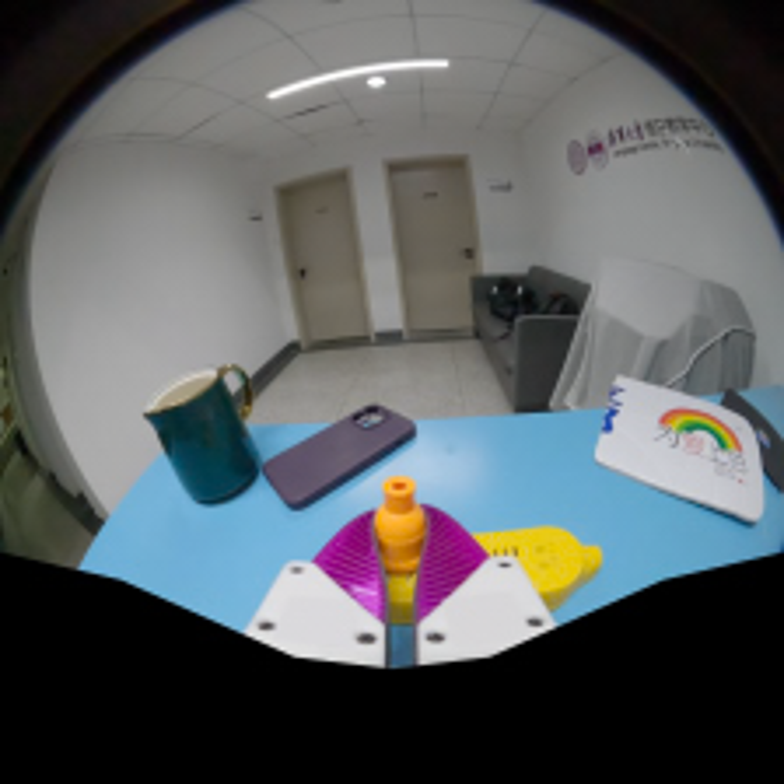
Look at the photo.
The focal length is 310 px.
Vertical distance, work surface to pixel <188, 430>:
88mm
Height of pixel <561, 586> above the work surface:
34mm
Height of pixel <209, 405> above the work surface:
98mm
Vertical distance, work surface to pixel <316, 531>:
0mm
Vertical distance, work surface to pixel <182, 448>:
72mm
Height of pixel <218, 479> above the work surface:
29mm
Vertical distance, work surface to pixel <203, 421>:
89mm
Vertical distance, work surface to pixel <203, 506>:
0mm
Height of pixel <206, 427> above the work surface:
82mm
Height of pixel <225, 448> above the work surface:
54mm
